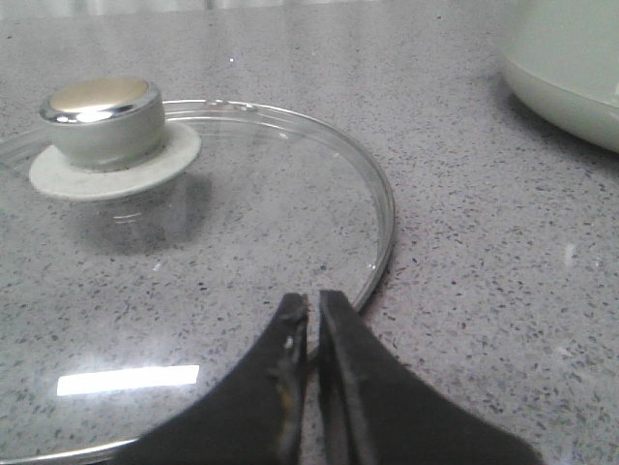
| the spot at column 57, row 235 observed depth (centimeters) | 22.7 |
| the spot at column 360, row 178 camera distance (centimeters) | 25.6 |
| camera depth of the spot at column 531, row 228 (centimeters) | 21.4 |
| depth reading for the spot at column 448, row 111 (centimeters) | 32.2 |
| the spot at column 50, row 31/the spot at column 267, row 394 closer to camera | spot at column 267, row 394 |
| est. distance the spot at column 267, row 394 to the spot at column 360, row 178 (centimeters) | 19.6 |
